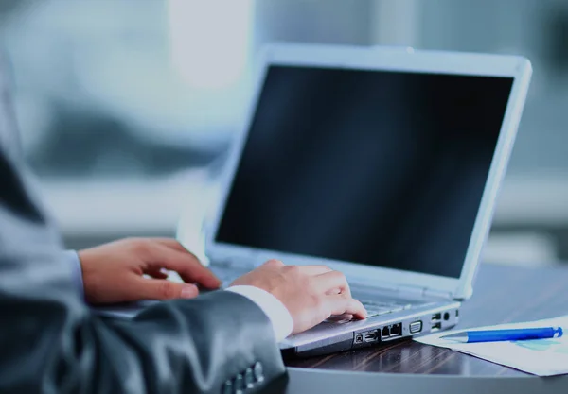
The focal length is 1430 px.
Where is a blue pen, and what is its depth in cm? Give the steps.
Location: (505, 334)
Edge pixels: (440, 337), (562, 332)
Apparent span = √((562 - 440)² + (337 - 332)²) = 122 px
Real span ≈ 13.1 cm
Distance = focal length · real span / apparent span = 1430 · 13.1 / 122 = 153.5 cm
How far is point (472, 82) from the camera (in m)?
1.754
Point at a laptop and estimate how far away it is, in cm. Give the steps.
Location: (370, 179)
Edge pixels: (228, 282), (487, 55)
Apparent span = √((487 - 228)² + (282 - 55)²) = 344 px
Real span ≈ 43.2 cm
Distance = focal length · real span / apparent span = 1430 · 43.2 / 344 = 179.6 cm
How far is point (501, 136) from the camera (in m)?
1.695
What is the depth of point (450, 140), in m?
1.744
